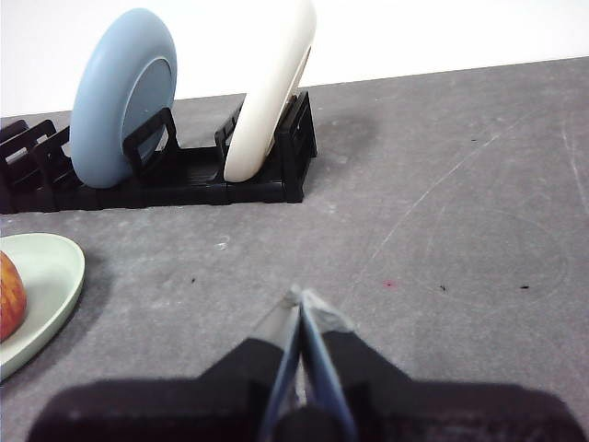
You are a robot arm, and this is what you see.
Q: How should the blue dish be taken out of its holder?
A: Grip its rim and lift straight up
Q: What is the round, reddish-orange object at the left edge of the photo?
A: It looks like an apple
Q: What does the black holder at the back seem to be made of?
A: Plastic
Q: Depth estimate for the spot at (76, 312), please.
A: ~33.1 cm
Q: From the camera, how far is the apple seen at (8, 296)?
A: ~30.1 cm
Q: How far is the spot at (35, 281) from where the picture was taken?
A: ~37.4 cm
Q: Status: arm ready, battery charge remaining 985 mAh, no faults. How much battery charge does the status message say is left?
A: 985 mAh
Q: Give the range difference of the spot at (369, 87) relative to the plate seen at (41, 294).
A: ~34.3 cm
